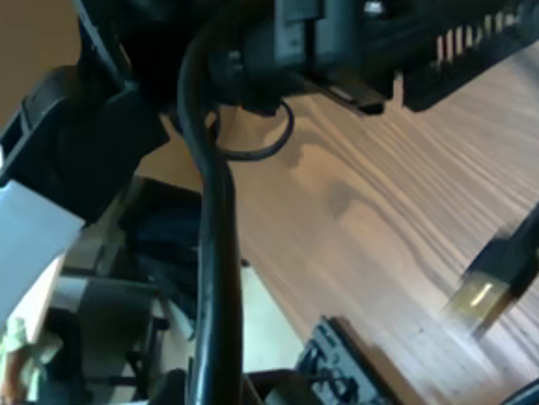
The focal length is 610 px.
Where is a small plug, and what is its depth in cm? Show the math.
Position in the image: (502, 271)
Edge pixels: (461, 327), (523, 243)
Size in the image = √((523 - 461)² + (327 - 243)²) = 104 px
Physical size ≈ 9.0 cm
Depth = focal length × physical size / size in the image = 610 × 9.0 / 104 = 52.8 cm
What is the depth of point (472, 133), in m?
0.548
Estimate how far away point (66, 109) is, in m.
0.289
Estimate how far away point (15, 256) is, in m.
0.313
